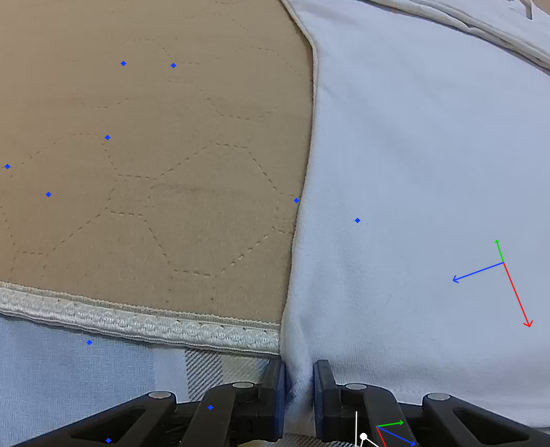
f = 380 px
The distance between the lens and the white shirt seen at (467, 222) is eight inches.
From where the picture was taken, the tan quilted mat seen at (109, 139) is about eight inches away.
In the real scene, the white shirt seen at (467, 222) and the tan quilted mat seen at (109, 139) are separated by eight inches, point to point.
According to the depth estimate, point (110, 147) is eight inches from the camera.
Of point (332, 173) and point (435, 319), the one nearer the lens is point (435, 319).
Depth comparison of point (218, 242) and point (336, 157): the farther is point (336, 157).
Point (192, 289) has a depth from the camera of seven inches.
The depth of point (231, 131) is eight inches.
